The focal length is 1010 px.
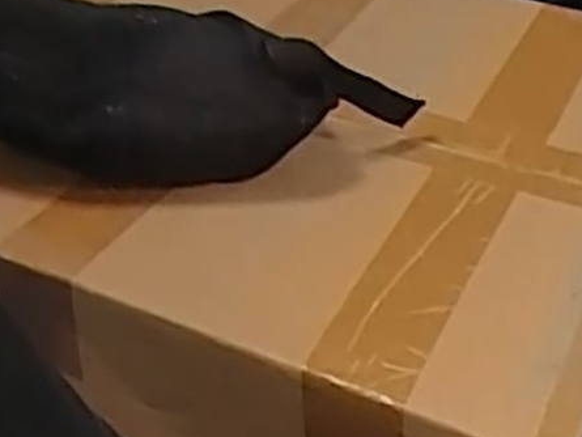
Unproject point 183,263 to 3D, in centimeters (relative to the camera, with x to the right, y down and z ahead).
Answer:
(-5.9, 2.5, 56.8)

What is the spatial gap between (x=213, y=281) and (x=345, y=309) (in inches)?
2.98

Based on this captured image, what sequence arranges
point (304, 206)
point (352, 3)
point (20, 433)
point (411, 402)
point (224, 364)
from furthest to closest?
point (352, 3) > point (304, 206) > point (224, 364) > point (411, 402) > point (20, 433)

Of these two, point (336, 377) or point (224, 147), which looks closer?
point (336, 377)

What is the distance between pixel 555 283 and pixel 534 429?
0.338ft

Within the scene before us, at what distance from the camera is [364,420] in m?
0.506

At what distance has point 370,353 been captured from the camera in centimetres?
50.6

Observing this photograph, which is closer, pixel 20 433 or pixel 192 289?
pixel 20 433

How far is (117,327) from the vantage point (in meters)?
0.557

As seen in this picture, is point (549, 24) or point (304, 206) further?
point (549, 24)

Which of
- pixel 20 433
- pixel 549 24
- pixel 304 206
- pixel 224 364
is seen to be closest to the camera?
pixel 20 433

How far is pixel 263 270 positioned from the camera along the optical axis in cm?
56.2

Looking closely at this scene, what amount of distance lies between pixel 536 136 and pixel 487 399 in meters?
0.234

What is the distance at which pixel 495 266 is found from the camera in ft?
1.832

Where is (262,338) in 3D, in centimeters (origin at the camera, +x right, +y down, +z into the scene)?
(-1.4, 6.1, 51.8)

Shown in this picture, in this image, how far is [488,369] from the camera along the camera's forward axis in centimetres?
49.6

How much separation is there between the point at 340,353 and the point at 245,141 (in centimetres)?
13.5

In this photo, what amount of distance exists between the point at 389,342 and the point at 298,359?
0.152 feet

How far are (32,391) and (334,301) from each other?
0.268m

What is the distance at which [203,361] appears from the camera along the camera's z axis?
54.3cm

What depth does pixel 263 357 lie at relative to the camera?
0.513 meters

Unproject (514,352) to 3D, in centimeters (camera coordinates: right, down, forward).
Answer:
(11.2, 6.7, 50.5)

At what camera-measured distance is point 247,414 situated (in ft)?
1.816
